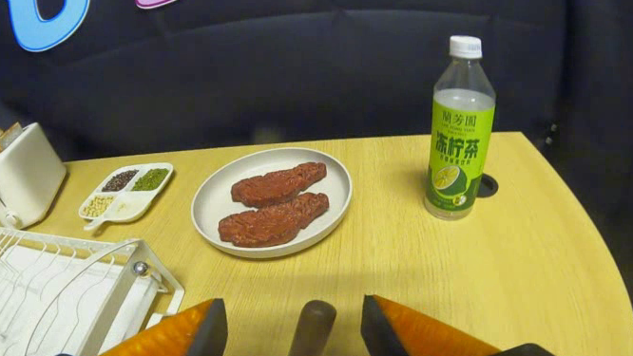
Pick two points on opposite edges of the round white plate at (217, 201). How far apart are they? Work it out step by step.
Actual span: about 19.2 cm
Edges: (194, 225), (351, 181)
Apparent span = sqrt((351 - 194)^2 + (225 - 181)^2) = 163 px
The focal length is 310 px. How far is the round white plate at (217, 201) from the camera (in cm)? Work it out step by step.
Distance = focal length * actual span / apparent span = 310 * 19.2 / 163 = 36.5 cm
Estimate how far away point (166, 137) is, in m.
0.615
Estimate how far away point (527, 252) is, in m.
0.228
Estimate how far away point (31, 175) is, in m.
0.434
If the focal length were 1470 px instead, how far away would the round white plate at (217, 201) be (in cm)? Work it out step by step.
Distance = focal length * actual span / apparent span = 1470 * 19.2 / 163 = 173.2 cm
